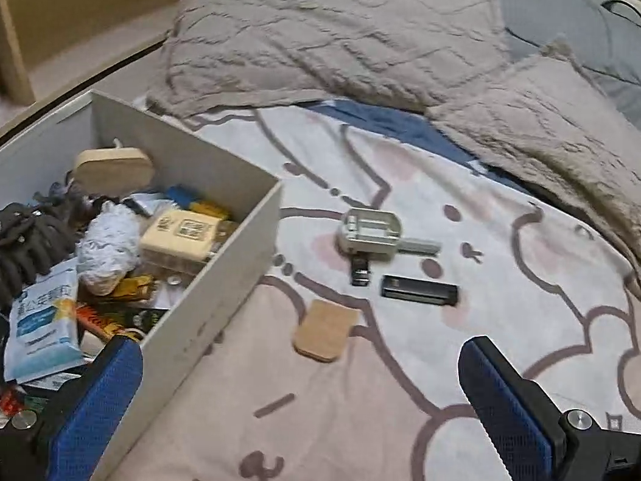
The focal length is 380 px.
Question: between the grey holder and the cartoon blanket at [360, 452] which is further from camera
Answer: The grey holder.

Question: The rumpled beige throw and the white box: which one is nearer to the camera?
Answer: The white box.

Question: open gripper how much for the wooden tag (cm)?
Answer: 4.5 centimeters.

